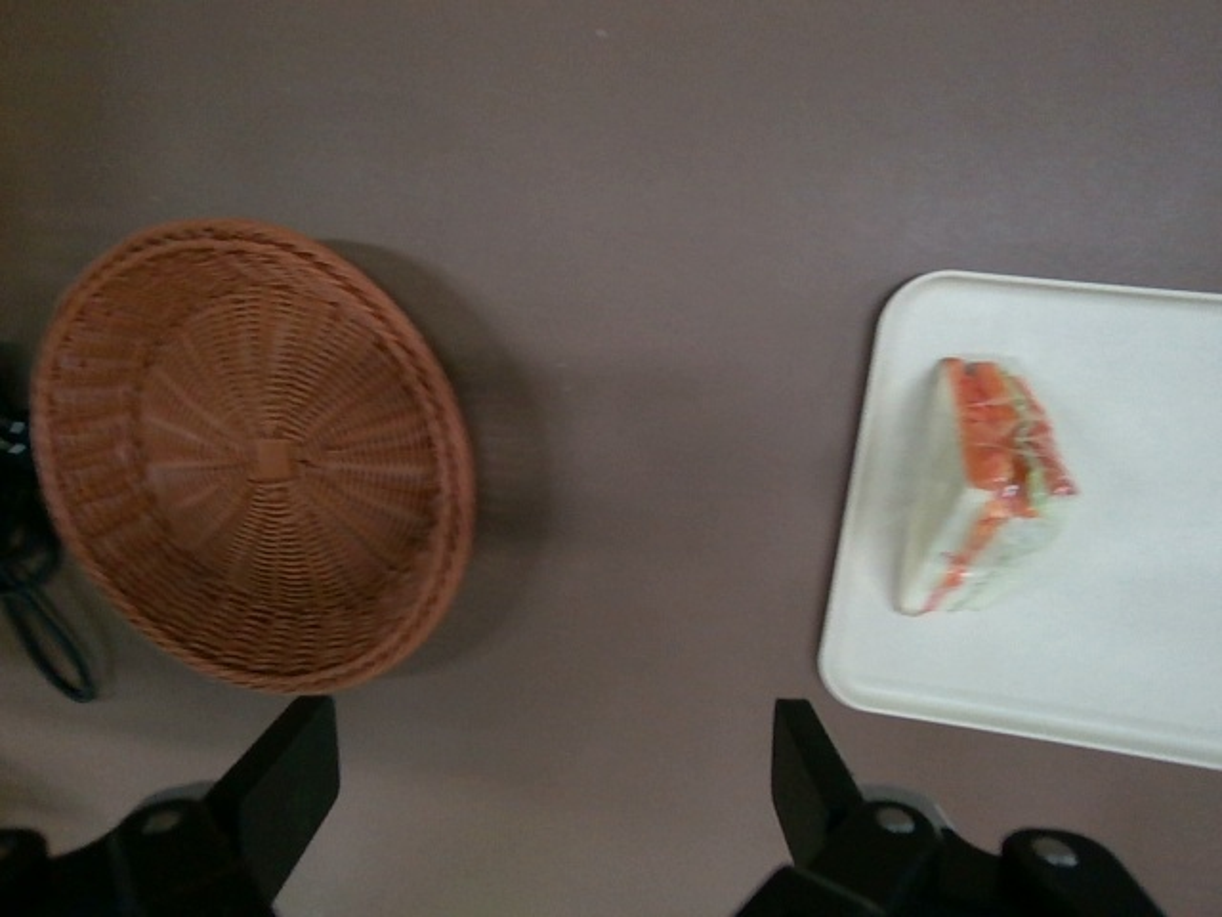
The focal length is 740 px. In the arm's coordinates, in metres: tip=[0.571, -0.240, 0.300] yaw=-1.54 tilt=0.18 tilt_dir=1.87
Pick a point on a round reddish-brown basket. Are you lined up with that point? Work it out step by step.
Round reddish-brown basket: pixel (252, 447)
Where the gripper would land: (680, 451)
Gap right in the picture ≈ -0.279 m
Gap up in the picture ≈ -0.002 m
Picture right, in the arm's axes = (cos(yaw), sin(yaw)) = (cos(-1.54), sin(-1.54)) = (0.031, -1.000)
Picture up, in the arm's axes = (-sin(yaw), cos(yaw)) = (1.000, 0.031)
Move = gap right × picture right + gap up × picture up = -0.279 × (0.031, -1.000) + (-0.002) × (1.000, 0.031) = (-0.011, 0.279) m
Target = tip + move = (0.571, -0.240) + (-0.011, 0.279) = (0.560, 0.039) m
Length of the move = √((-0.011)² + 0.279²) = 0.279 m
Lined up (within 0.02 m)? 0.279 ≥ 0.02, so no
